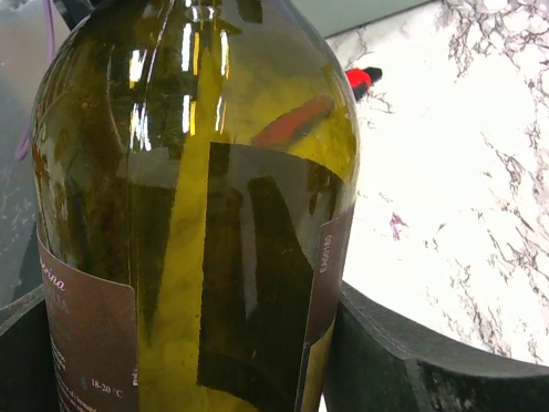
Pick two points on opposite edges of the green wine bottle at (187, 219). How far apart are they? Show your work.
Real span ≈ 6.2 cm
Opposite edges: (39, 219), (351, 219)
Span in the image = 351 − 39 = 312 px
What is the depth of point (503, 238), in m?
0.33
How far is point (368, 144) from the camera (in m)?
0.41
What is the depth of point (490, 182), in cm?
35.6
